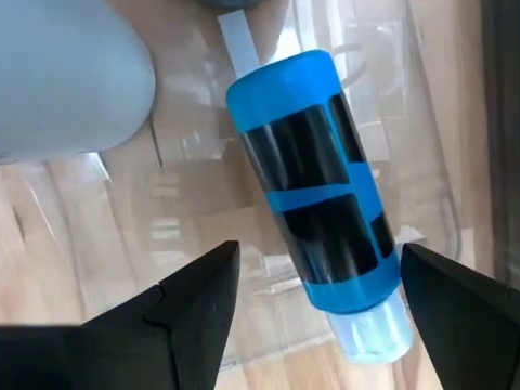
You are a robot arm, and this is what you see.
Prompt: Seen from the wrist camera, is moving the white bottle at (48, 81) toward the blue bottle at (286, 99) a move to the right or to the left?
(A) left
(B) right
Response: (B)

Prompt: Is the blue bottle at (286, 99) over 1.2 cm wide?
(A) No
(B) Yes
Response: (B)

